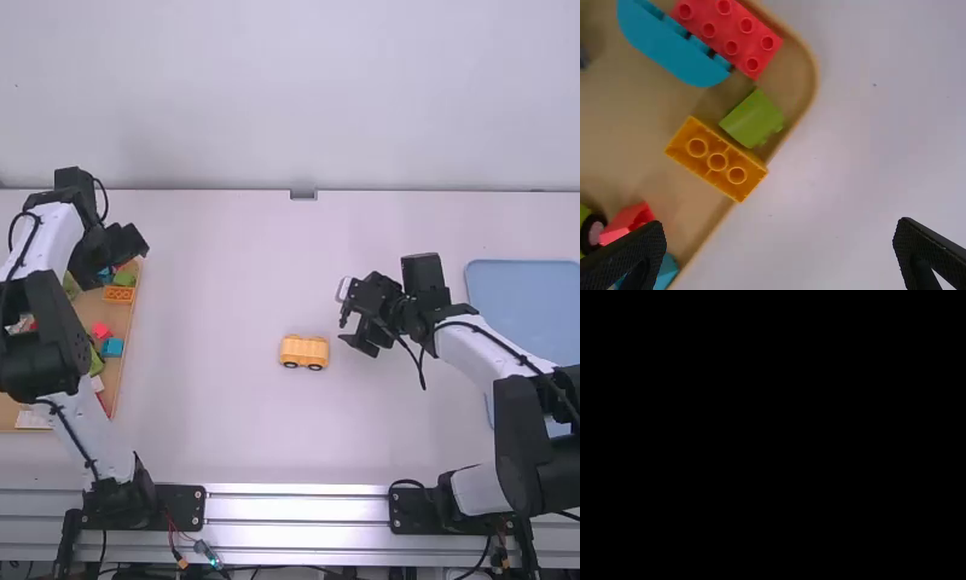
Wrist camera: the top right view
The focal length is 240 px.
1. how much the gripper must go left-right, up-down and front-back for touching the tray at pixel (628,133), in cm?
10.9 cm to the left, 0.7 cm up, 8.7 cm forward.
